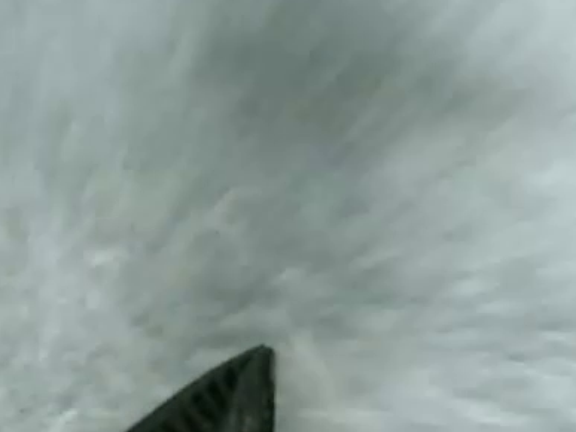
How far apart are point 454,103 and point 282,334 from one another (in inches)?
3.71

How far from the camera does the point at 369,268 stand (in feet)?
0.710

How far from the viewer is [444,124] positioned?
219mm

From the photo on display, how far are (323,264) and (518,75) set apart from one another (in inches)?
3.51

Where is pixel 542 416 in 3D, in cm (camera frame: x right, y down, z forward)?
(8.0, 6.3, 20.6)

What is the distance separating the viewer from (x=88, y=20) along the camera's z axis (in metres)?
0.234

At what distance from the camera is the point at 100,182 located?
227 mm

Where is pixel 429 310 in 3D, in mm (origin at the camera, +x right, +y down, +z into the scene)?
(46, 30, 213)

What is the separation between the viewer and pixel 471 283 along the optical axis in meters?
0.213

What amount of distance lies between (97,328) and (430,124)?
12.8cm

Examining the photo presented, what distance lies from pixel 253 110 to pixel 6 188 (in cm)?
8.6

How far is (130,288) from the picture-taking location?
0.222m

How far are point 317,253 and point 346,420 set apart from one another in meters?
0.054

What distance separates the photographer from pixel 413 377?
211mm

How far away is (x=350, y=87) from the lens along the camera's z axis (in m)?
0.223

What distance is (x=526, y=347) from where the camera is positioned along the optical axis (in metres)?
0.209

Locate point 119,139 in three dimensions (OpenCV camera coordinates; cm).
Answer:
(-5.6, -2.5, 22.8)

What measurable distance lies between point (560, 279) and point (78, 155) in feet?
0.535
